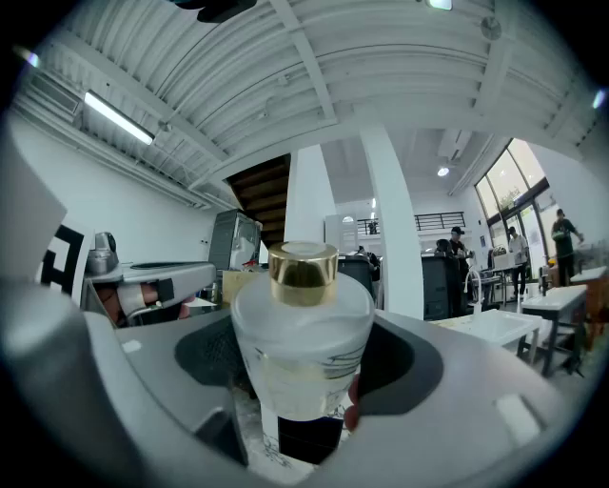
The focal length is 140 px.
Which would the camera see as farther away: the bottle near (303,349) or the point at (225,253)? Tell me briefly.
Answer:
Farther: the point at (225,253)
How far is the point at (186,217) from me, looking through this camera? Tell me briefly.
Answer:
Approximately 2.70 metres.
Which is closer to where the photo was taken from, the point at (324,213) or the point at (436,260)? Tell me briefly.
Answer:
The point at (436,260), it seems.
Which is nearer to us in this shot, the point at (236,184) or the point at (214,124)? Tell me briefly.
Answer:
That would be the point at (214,124).
